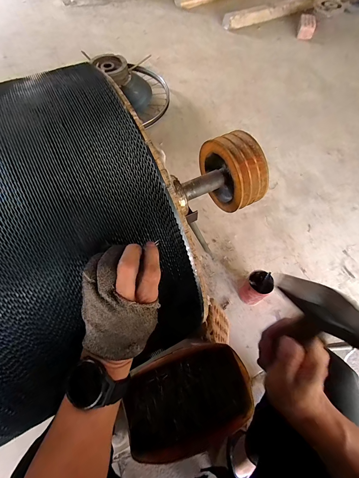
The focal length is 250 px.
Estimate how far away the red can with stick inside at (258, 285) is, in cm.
86.8
